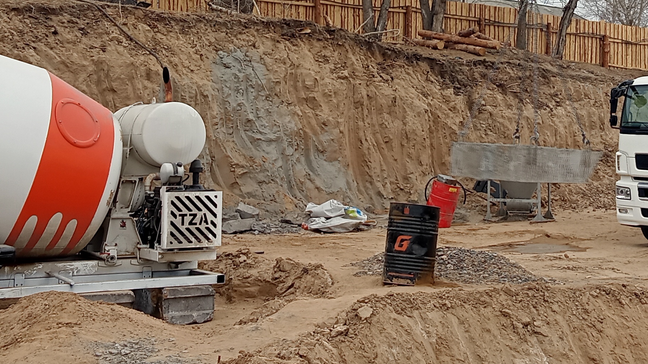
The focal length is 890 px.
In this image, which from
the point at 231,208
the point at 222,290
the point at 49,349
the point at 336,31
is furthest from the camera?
the point at 336,31

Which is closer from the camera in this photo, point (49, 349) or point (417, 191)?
point (49, 349)

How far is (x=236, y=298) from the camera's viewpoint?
11.4 metres

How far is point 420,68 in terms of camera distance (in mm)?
20743

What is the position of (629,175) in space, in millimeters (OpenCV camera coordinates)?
(4927, -96, 13967)

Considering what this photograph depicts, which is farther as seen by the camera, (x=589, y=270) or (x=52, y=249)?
(x=589, y=270)

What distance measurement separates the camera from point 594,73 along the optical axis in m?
25.2

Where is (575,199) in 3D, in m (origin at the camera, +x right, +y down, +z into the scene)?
(5.94, 0.43, 20.65)

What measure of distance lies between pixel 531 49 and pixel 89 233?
798 inches

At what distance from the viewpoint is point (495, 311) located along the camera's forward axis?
8.39 meters

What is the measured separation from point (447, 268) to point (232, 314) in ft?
8.96

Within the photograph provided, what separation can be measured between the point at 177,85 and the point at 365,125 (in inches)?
174

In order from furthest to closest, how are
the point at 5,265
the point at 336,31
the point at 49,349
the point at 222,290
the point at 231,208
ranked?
1. the point at 336,31
2. the point at 231,208
3. the point at 222,290
4. the point at 5,265
5. the point at 49,349

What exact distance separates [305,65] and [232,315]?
9.06 metres

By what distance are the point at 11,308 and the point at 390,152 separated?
12149 millimetres

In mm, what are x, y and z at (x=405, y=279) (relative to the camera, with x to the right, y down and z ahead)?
(978, 1138, 10585)

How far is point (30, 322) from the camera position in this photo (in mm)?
7931

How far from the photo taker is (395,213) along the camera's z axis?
10.6 m

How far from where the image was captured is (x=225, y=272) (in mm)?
11820

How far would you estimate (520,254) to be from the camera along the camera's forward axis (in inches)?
534

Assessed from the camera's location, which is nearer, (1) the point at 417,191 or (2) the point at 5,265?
(2) the point at 5,265

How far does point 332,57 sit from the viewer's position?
19114 mm

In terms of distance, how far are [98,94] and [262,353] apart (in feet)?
34.5
